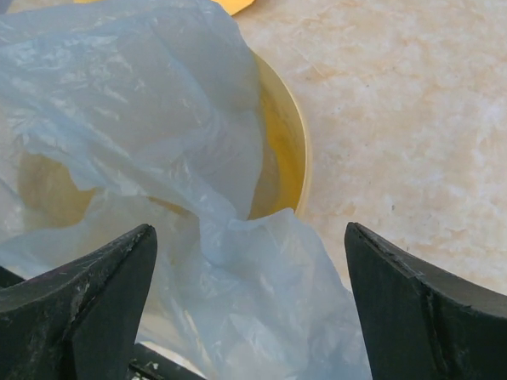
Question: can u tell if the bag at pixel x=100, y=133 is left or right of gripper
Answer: left

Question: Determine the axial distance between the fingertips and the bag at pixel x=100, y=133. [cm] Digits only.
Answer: 5.8

